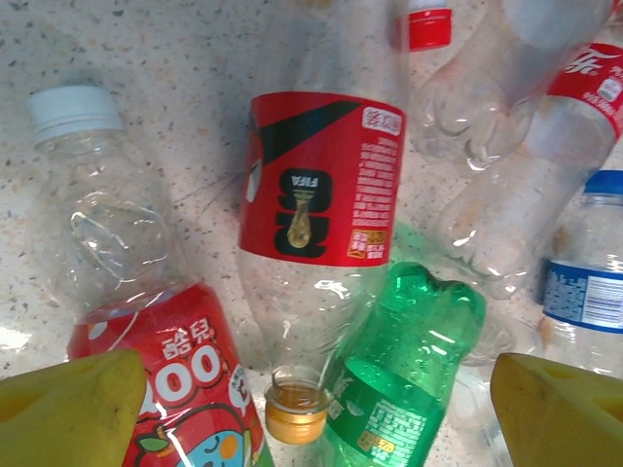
In the camera image, the plastic bottle at (327, 124) is absent from which side of the blue cap at (606, 182): right or left? Return JSON.
=> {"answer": "right"}
In image terms, which way, left or right, should the gripper shift to go from the blue cap at (606, 182) over to the plastic bottle at (327, 124)? Return JSON.
=> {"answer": "left"}
